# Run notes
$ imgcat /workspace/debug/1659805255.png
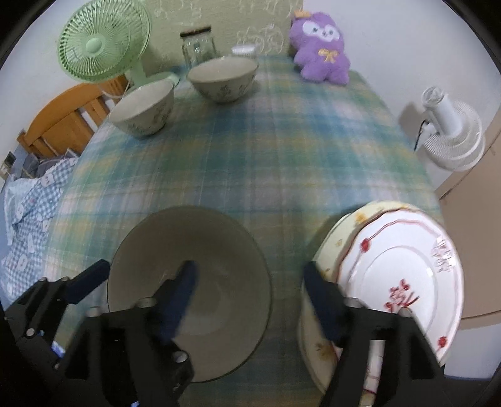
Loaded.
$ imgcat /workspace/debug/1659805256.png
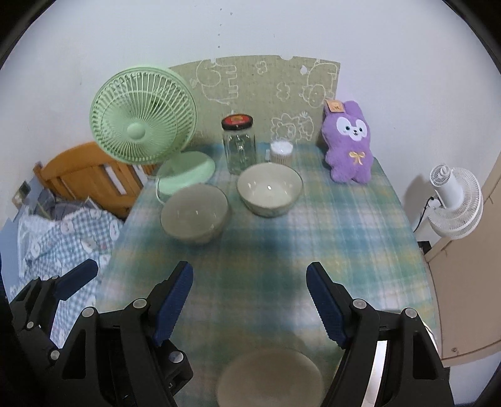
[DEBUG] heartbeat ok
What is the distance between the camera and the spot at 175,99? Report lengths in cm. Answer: About 26.1 cm.
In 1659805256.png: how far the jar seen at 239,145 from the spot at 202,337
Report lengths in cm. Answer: About 38.3 cm.
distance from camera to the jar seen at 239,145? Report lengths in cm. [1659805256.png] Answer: About 40.9 cm.
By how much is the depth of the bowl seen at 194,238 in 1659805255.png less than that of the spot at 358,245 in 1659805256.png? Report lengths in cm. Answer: 19.3 cm.
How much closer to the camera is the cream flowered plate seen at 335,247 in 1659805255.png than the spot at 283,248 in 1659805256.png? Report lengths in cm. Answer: 20.4 cm.
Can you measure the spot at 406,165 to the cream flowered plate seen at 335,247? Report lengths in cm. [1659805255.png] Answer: About 23.2 cm.
